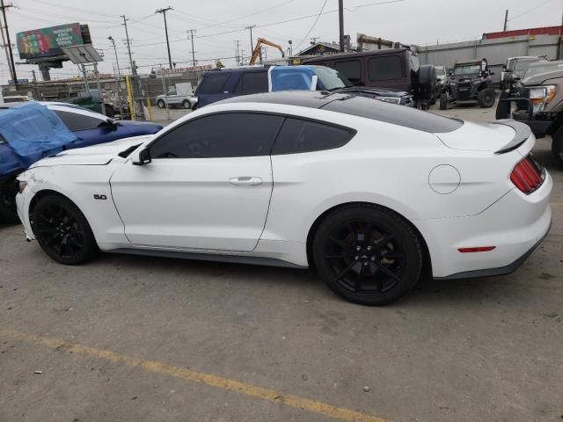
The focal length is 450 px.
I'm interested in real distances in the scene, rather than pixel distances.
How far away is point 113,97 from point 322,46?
25217mm

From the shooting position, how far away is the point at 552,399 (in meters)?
2.26

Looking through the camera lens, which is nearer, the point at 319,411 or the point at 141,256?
the point at 319,411

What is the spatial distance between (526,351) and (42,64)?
2549 inches

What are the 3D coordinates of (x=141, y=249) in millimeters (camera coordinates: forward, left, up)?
(4023, 1242, -339)

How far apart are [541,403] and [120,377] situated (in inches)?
89.7

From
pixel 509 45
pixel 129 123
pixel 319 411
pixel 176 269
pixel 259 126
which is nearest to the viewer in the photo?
pixel 319 411

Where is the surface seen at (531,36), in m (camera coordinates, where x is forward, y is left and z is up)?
(31.41, -17.29, 12.07)

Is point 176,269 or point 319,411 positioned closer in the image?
point 319,411

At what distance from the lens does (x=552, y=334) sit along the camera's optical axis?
9.12 ft

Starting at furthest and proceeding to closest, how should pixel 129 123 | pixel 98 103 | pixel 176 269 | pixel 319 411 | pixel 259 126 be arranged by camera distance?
1. pixel 98 103
2. pixel 129 123
3. pixel 176 269
4. pixel 259 126
5. pixel 319 411

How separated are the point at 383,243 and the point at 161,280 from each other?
6.49 ft

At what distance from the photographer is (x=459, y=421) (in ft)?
7.11

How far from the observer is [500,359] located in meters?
2.61

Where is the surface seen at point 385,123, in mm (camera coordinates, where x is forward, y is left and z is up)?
(3174, -728, 611)

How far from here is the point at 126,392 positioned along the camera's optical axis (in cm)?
255

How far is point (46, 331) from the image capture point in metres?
3.25

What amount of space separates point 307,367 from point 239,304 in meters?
0.95

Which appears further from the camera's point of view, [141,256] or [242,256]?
[141,256]

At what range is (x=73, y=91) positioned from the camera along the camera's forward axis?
31.5 m

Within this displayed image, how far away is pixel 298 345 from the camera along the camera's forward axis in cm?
288

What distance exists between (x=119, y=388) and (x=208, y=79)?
837 cm

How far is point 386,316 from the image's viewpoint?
312cm
